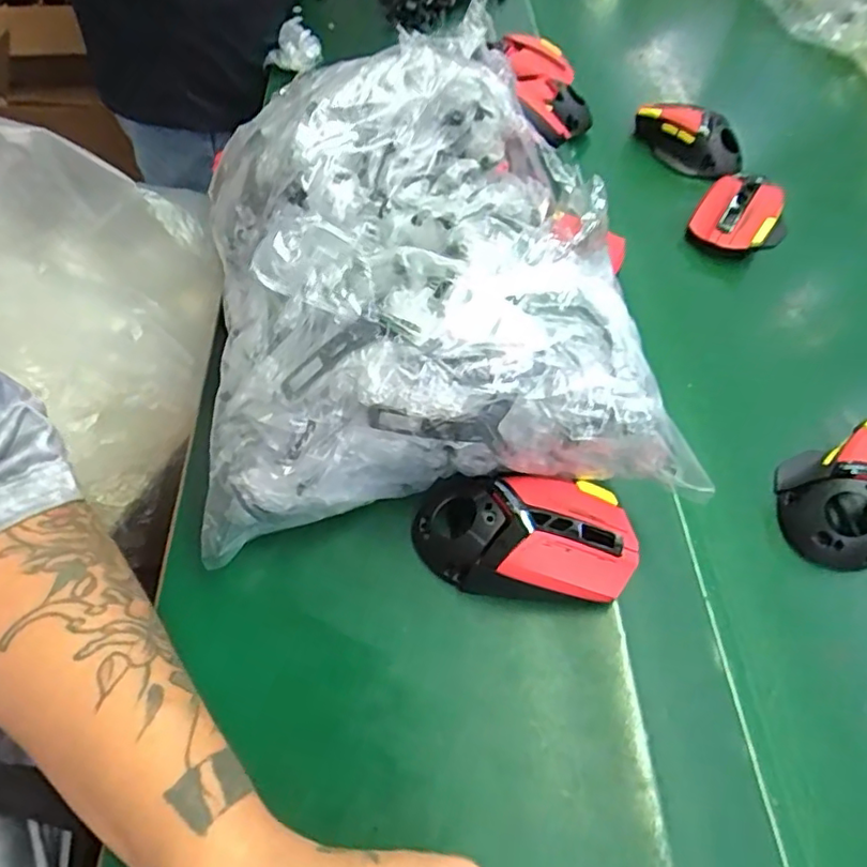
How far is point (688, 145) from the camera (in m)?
0.596
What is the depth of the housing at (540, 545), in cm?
34.7
